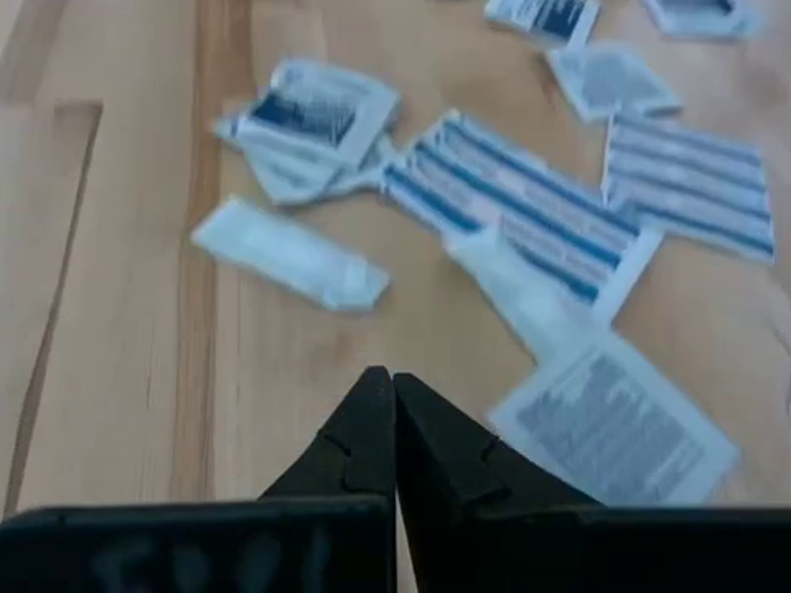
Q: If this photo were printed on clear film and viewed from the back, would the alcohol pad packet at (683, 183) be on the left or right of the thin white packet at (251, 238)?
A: left
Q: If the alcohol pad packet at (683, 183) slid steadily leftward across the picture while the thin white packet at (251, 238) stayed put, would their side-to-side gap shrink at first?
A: yes
